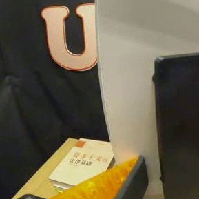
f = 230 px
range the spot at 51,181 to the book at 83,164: 12.4 centimetres.
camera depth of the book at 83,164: 68.2 centimetres.
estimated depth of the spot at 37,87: 104.4 centimetres.
